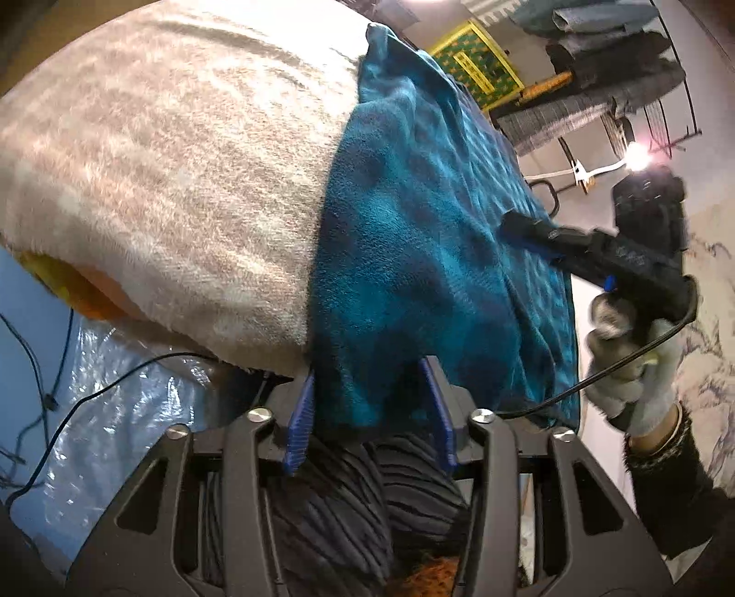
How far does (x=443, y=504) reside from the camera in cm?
26.2

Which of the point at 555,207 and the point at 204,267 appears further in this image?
the point at 555,207

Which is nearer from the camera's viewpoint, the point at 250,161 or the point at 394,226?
the point at 250,161

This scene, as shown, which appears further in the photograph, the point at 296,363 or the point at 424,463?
the point at 424,463

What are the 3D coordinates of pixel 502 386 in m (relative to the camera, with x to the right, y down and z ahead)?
(0.098, 0.069, 0.184)

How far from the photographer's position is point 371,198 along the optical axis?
161 mm

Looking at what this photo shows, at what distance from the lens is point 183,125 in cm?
10.8

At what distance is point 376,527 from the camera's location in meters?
0.184

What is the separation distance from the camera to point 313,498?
195 millimetres

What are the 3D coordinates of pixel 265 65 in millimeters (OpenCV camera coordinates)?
(-81, -178, 159)

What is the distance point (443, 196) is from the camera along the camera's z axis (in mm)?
213

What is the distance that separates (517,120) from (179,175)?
1.159 meters

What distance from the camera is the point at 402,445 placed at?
321 mm

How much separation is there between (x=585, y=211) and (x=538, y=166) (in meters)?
0.437

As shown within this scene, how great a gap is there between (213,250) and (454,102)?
35.3cm

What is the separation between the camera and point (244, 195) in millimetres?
122

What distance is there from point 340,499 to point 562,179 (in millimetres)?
2031

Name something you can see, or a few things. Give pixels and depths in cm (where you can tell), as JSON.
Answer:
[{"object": "white knit glove", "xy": [638, 368]}, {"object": "beige-and-cream plaid blanket", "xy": [183, 184], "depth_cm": 10.3}]
